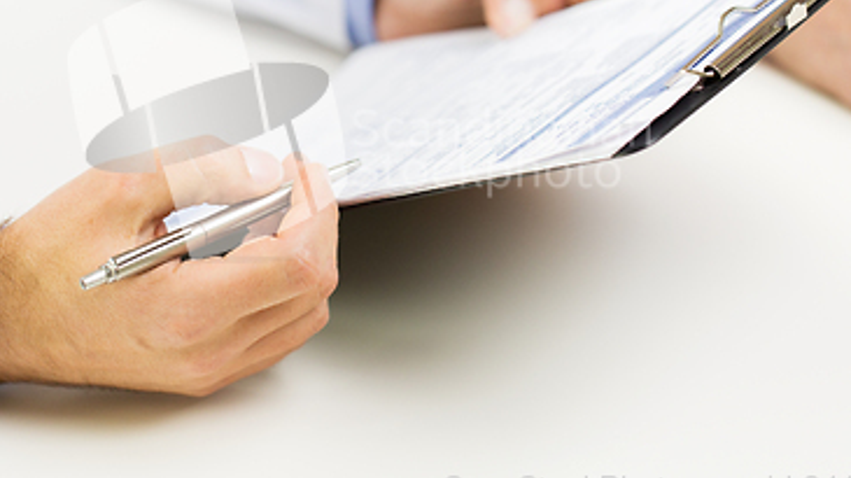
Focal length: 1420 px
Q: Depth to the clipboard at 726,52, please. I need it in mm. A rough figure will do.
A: 609mm, roughly.
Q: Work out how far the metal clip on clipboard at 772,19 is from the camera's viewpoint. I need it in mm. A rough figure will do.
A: It's roughly 626mm from the lens.
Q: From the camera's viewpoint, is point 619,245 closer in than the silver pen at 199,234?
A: No
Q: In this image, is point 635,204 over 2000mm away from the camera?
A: No
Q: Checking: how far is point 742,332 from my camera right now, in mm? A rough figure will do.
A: Depth: 658mm.
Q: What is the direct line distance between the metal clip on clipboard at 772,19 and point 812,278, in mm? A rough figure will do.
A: About 145mm.
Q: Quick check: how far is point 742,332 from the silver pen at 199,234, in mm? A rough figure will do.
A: My estimate is 256mm.
